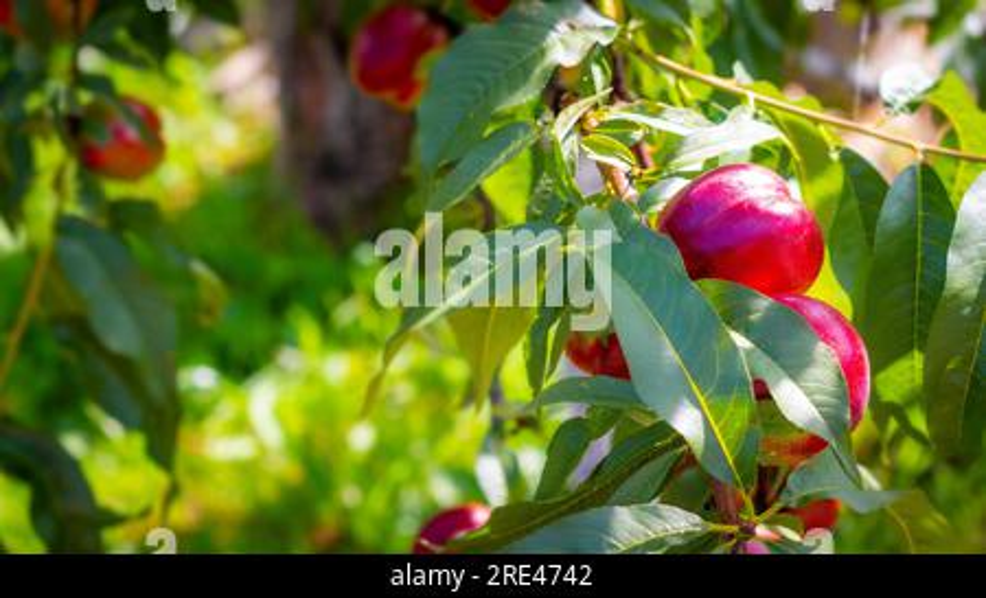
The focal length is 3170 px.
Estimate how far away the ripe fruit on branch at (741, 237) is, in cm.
120.4
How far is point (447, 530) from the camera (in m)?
1.507
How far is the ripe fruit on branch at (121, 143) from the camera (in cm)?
191.8
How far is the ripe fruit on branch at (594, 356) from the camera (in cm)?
121.2
